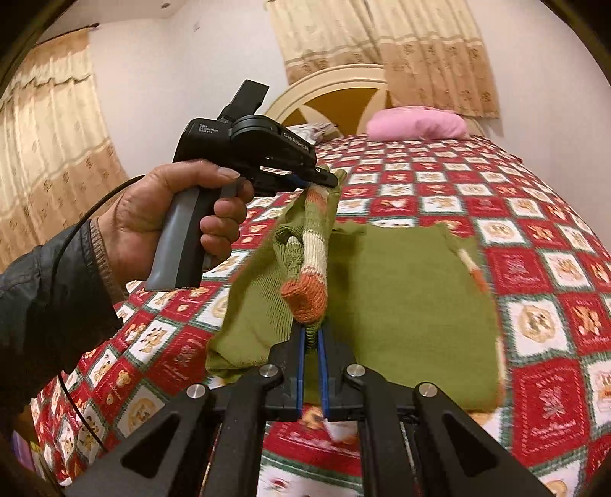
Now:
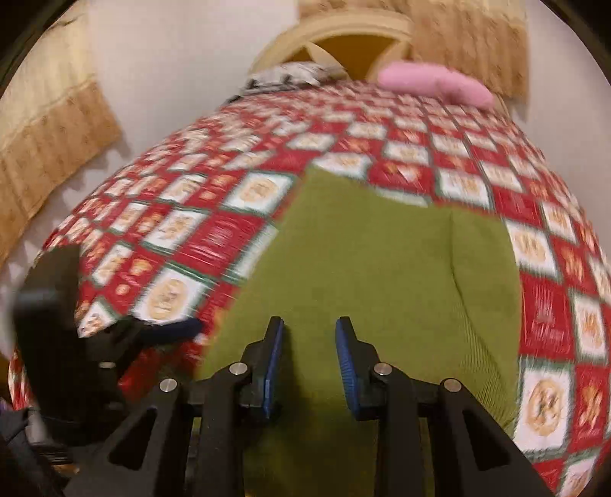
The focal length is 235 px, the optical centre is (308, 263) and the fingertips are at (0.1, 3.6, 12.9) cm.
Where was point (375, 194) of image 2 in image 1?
[373, 224]
